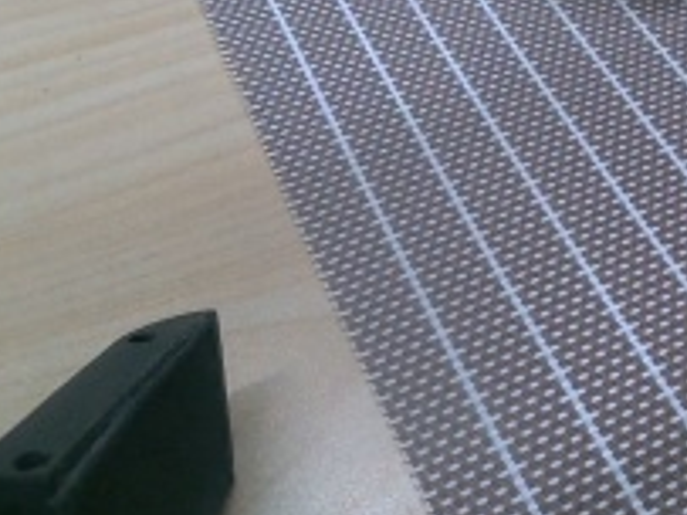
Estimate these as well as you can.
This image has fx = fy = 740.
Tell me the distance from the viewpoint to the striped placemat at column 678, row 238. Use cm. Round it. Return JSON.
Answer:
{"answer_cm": 11}
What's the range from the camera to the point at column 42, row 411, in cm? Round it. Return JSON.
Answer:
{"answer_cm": 7}
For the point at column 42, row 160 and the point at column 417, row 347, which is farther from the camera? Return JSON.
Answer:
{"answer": "point at column 42, row 160"}
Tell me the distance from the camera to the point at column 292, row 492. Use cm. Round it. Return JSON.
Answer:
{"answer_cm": 10}
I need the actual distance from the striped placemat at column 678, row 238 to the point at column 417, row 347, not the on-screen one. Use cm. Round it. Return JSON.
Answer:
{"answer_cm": 5}
